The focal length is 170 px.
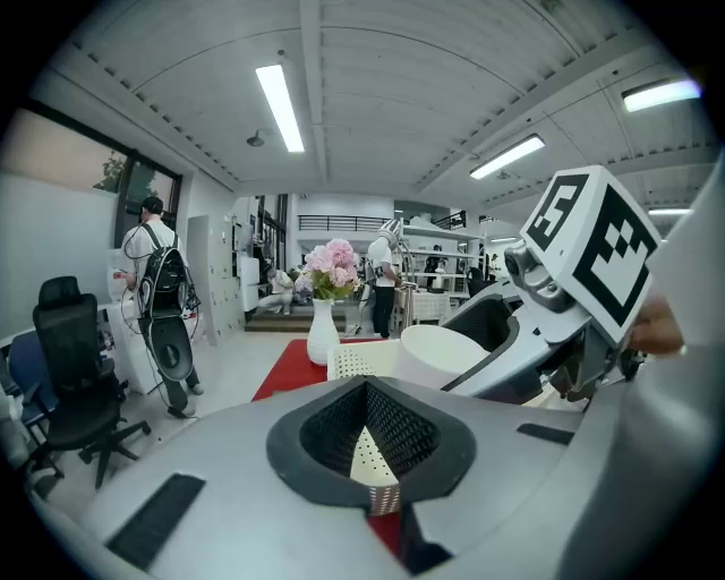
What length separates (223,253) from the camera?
2126mm

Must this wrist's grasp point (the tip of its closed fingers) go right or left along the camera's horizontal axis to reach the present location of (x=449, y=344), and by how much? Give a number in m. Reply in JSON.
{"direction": "right", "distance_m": 0.071}

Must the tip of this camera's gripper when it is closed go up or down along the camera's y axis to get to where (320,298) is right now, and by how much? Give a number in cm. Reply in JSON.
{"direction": "up", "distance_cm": 4.1}

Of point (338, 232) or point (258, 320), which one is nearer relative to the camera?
point (258, 320)

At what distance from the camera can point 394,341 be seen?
13.54 inches

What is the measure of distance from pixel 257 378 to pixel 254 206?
13.268ft

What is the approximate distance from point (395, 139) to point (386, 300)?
2.25 m

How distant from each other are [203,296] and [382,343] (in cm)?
267.1

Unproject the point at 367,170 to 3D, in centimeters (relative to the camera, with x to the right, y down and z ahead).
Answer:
(9.1, -220.9, 266.9)

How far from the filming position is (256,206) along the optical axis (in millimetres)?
3704

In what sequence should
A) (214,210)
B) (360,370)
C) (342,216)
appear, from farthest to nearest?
(342,216) > (214,210) > (360,370)

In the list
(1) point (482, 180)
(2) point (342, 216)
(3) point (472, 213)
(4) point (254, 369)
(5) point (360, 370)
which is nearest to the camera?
(5) point (360, 370)

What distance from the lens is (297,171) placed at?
103.32 inches

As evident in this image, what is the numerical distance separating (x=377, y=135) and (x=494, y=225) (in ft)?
14.36

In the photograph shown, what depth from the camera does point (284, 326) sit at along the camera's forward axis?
8.825ft

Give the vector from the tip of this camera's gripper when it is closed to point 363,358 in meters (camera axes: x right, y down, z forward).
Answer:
(-0.007, 0.075, 0.220)

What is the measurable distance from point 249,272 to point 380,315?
2472 mm

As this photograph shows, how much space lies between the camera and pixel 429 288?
2.35m

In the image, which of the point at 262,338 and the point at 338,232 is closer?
the point at 262,338

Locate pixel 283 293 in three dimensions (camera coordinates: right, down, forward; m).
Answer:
(-1.447, -0.004, 2.992)

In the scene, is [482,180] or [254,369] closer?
[254,369]

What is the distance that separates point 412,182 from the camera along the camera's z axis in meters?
3.02

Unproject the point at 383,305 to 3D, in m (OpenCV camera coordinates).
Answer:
(0.291, 0.155, 2.357)

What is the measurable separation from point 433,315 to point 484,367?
230.6cm

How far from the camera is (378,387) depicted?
92 mm

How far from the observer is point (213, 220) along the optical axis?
1825 mm

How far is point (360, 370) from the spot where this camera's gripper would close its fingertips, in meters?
0.24
